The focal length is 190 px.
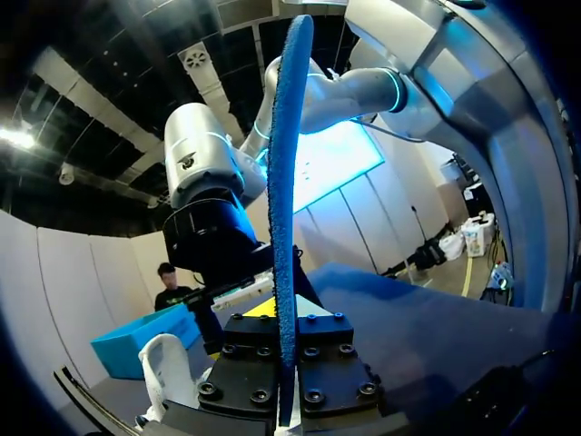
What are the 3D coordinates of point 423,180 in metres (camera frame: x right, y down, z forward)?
(1.930, -0.608, 2.218)

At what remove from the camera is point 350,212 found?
217.3 centimetres

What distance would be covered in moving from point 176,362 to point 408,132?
61.9cm

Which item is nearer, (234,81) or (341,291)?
(341,291)

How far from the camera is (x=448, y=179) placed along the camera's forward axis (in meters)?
1.98

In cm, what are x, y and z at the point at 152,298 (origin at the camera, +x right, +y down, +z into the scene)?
(-185.7, 103.4, 199.2)

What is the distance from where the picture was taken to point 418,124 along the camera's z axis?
1.142 feet

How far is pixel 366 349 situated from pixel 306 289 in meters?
0.17

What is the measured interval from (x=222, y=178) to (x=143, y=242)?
288.0 cm

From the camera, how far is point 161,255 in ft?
7.72

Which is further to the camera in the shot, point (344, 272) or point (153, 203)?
point (153, 203)

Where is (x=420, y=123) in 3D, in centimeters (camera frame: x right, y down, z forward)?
(32.1, -24.2, 33.9)

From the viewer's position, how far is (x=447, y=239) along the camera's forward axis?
63.36 inches

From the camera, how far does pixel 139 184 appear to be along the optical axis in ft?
13.08

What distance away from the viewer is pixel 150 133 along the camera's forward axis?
2923mm

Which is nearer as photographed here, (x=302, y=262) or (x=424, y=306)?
(x=424, y=306)

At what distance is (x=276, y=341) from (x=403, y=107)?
534 millimetres

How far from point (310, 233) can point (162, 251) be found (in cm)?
217.5

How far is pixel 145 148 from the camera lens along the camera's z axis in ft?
10.45

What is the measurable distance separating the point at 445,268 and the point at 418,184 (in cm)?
126.6

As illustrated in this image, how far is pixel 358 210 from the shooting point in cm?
216.0

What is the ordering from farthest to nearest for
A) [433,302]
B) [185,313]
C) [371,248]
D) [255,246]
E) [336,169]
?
[371,248] > [336,169] > [185,313] > [433,302] > [255,246]

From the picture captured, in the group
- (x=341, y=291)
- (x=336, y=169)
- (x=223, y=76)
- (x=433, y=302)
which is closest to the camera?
(x=433, y=302)
